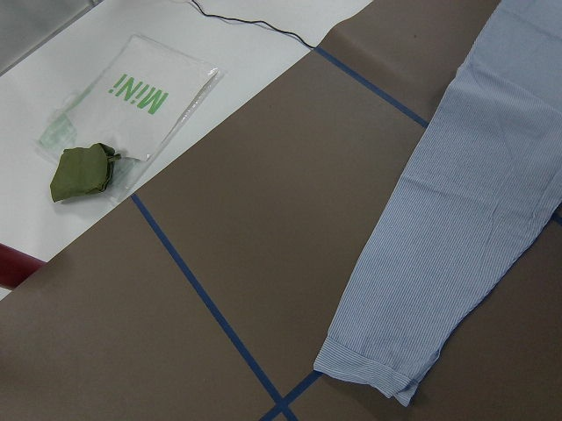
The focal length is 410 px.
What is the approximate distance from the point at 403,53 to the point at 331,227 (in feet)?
1.053

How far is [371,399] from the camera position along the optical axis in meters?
0.464

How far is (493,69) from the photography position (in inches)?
23.86

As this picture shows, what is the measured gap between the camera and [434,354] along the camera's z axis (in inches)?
18.23

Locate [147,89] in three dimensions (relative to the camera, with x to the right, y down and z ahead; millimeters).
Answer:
(-297, -276, 908)

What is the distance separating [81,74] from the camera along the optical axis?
98.3 cm

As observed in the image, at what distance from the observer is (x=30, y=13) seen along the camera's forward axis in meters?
1.014

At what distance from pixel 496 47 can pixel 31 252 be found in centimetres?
88.8

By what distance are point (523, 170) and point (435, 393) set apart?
0.306 meters

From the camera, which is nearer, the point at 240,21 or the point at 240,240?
the point at 240,240

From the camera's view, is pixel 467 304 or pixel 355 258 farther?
pixel 355 258

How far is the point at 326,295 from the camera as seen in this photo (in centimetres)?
52.5

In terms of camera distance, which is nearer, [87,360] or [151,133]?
[87,360]

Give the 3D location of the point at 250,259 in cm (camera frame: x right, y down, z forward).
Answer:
(-4.3, 6.5, 56.9)

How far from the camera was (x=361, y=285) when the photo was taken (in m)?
0.519

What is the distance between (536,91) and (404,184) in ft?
0.771

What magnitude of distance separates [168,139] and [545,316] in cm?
70.1

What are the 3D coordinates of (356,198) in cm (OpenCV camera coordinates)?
(10.4, -2.0, 57.2)

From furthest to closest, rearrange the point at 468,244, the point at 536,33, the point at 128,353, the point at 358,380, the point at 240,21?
the point at 240,21 > the point at 536,33 > the point at 128,353 > the point at 468,244 > the point at 358,380

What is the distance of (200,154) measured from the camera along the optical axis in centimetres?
66.6

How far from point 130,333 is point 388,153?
442mm

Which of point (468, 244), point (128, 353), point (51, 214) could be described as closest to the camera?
point (468, 244)

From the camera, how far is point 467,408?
439 millimetres
